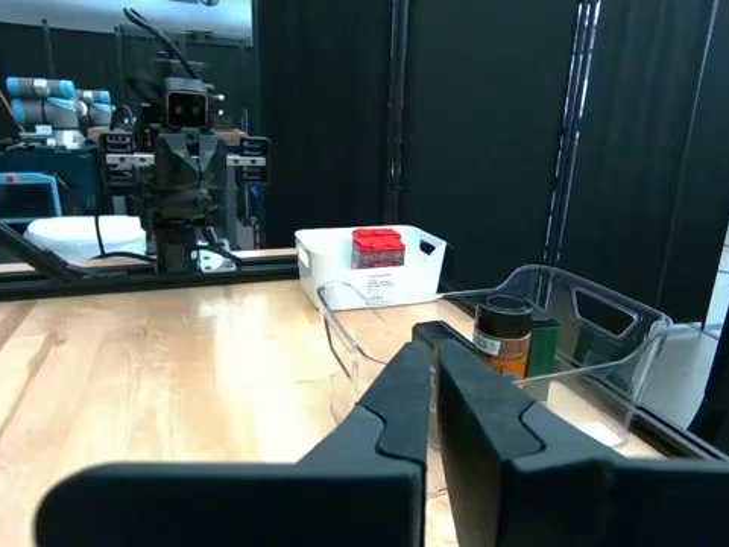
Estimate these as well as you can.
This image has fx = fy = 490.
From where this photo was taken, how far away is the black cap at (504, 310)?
I'd say 14.9 in.
